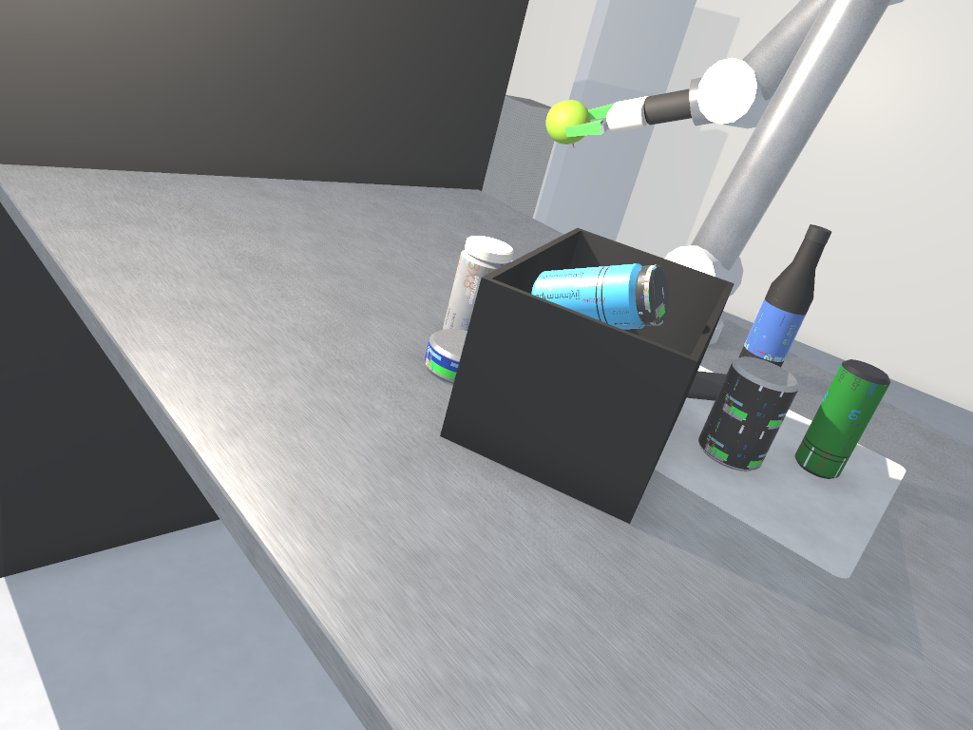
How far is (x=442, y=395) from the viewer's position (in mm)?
805

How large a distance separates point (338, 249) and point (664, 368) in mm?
670

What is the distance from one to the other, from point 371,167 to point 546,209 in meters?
1.55

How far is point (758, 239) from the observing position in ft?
13.39

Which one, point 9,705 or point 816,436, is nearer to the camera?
point 816,436

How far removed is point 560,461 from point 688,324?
0.31 meters

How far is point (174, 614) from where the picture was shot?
1.46 metres

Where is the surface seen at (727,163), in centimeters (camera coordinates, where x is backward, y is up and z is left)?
(-406.0, 111.2, -132.6)

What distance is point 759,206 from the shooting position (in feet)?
3.52

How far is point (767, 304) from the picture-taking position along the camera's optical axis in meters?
1.04

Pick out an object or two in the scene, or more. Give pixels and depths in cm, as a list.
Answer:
- can [842, 418]: 82.1 cm

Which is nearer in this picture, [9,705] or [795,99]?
[795,99]

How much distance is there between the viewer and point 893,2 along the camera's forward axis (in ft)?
3.18

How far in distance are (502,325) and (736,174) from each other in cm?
58.8

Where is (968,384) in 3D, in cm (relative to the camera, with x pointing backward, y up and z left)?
(-375.1, -9.9, -245.4)

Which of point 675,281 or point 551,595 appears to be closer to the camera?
point 551,595

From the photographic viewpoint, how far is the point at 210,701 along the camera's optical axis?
1313 millimetres

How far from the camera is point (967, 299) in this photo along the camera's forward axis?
3.66m
